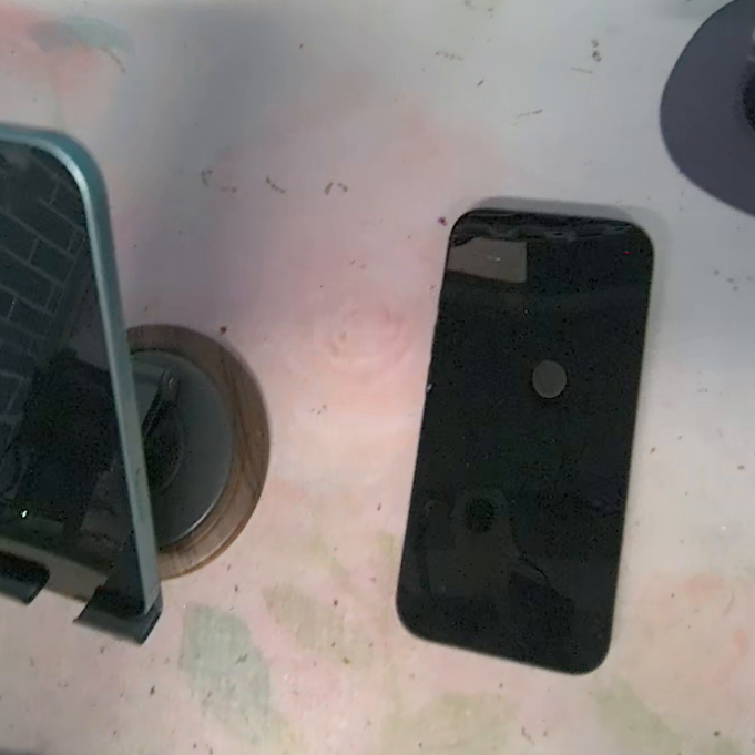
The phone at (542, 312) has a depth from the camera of 27.1 centimetres.
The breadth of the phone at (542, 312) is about 7.1 centimetres.
